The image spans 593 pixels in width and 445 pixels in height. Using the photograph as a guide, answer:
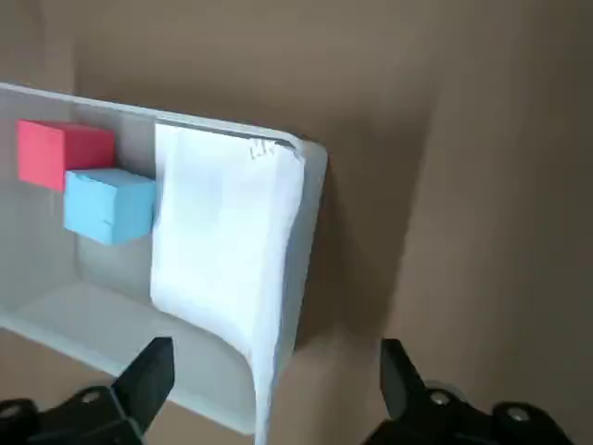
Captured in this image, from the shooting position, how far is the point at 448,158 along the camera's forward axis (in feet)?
0.94

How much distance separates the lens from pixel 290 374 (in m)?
0.38

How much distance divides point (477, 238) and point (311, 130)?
0.546ft

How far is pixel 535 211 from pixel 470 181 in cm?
5.3

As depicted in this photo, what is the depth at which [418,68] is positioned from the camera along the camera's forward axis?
27.9cm

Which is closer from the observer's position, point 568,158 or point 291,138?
point 291,138

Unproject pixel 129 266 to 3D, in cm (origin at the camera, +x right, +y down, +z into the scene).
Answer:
(-20.0, 4.6, 42.4)

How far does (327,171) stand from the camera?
0.32 meters

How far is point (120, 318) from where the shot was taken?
0.40 meters

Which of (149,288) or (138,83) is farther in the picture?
(149,288)

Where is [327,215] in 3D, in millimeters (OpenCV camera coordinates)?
(27, -11, 329)

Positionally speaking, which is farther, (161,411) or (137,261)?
(161,411)

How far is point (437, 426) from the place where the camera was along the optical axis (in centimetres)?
8.4

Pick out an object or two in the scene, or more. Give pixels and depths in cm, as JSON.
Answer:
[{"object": "blue block", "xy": [109, 207], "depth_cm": 33.7}, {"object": "bin", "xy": [112, 311], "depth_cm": 40.9}, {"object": "paper", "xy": [223, 233], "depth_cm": 36.9}, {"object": "red block", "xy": [65, 153], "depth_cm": 34.3}]

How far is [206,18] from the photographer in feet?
1.07

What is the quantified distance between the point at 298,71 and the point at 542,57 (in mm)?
182

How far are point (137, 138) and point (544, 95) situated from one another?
0.37m

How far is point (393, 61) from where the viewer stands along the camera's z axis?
0.931 feet
